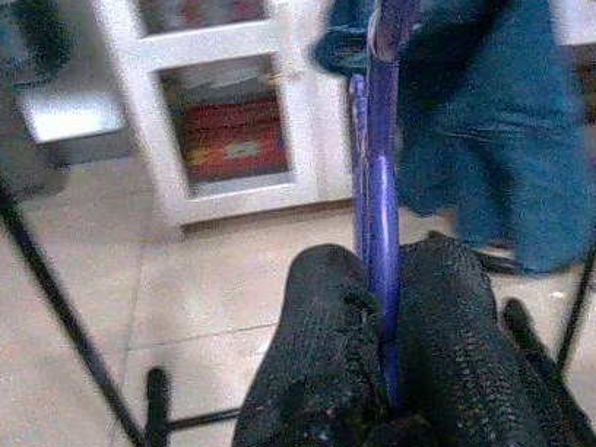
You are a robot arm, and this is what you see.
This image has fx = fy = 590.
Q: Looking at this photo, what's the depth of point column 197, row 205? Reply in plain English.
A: The camera sees point column 197, row 205 at a depth of 1.247m.
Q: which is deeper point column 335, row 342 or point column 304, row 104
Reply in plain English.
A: Measured from the camera, the farther of point column 335, row 342 and point column 304, row 104 is point column 304, row 104.
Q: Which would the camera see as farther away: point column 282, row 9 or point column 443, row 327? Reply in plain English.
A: Between point column 443, row 327 and point column 282, row 9, the one that lies farther from the camera is point column 282, row 9.
